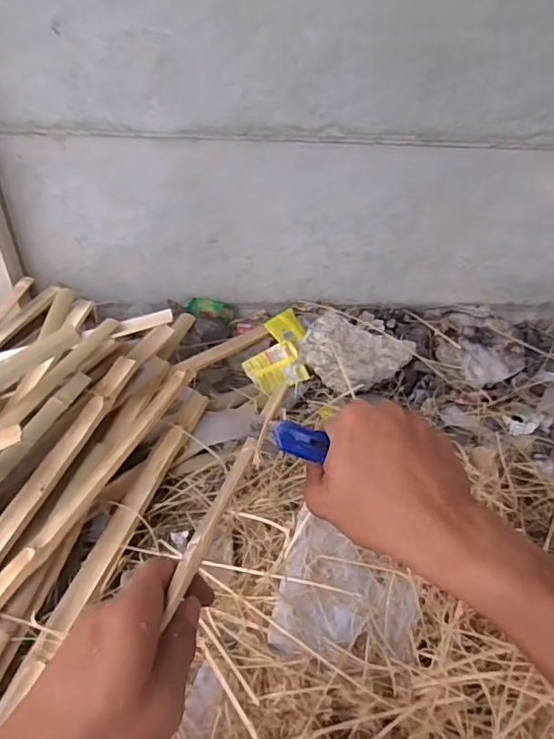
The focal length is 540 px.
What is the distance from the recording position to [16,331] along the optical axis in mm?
1091

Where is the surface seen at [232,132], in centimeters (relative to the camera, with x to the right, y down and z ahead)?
(-8.3, -44.5, 101.3)

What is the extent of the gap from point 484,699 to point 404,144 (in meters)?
0.925

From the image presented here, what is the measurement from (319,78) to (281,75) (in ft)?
0.224

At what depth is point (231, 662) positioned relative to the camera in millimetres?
715

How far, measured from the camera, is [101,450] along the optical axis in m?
0.906

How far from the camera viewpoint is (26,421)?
2.804ft

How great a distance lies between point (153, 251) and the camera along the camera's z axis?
118.2cm

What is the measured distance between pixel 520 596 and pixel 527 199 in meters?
1.068

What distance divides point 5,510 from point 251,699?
0.444 meters

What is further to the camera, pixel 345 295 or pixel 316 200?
pixel 345 295

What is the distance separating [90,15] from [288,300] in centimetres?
66.8

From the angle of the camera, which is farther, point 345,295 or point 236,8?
point 345,295

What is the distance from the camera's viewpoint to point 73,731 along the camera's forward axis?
0.229 meters

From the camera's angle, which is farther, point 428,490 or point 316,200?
point 316,200

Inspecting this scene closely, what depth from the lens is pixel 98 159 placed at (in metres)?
1.038

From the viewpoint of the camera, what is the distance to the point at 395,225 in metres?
1.163

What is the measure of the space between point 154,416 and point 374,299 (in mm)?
621

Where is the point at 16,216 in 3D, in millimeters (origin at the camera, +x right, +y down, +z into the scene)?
(-533, -312, 1101)

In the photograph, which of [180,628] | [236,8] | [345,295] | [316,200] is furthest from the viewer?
[345,295]

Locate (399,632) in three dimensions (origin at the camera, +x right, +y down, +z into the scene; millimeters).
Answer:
(165, 355, 726)

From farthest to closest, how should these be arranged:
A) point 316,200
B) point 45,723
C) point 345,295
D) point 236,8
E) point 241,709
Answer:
point 345,295 > point 316,200 > point 236,8 > point 241,709 > point 45,723

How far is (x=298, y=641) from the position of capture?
707mm
